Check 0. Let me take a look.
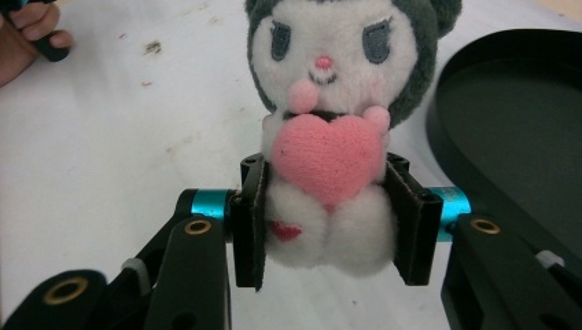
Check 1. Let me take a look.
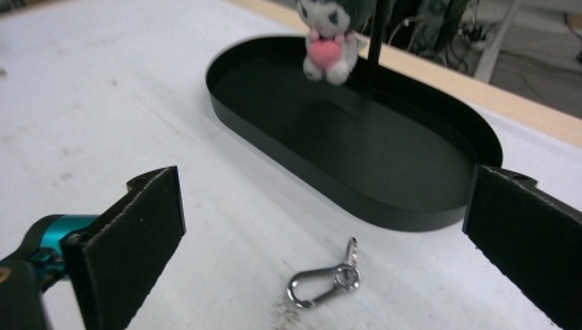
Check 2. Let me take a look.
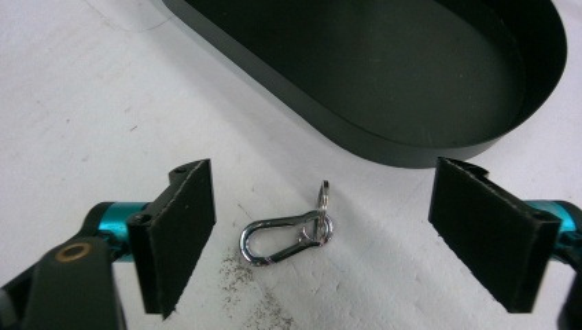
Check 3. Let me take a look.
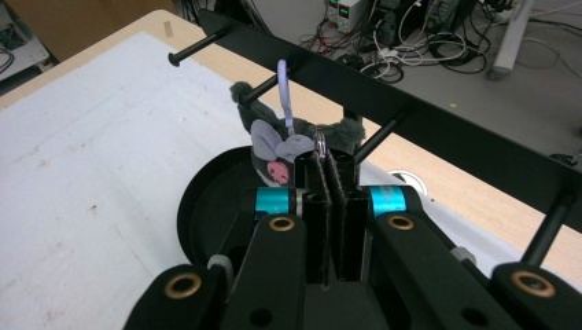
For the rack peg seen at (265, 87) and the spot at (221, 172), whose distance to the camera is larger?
the spot at (221, 172)

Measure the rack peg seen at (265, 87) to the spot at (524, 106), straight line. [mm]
1415 mm

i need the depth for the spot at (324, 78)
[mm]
158 mm

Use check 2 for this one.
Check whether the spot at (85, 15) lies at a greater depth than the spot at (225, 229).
yes

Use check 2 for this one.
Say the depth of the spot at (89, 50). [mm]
207 mm

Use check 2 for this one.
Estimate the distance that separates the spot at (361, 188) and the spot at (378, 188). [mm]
9 mm

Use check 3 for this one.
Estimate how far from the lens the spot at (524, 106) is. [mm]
1186 mm

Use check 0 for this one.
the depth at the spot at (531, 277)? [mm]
53 mm

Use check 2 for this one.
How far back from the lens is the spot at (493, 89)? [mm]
184 mm

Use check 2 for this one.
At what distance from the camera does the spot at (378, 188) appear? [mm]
165 mm

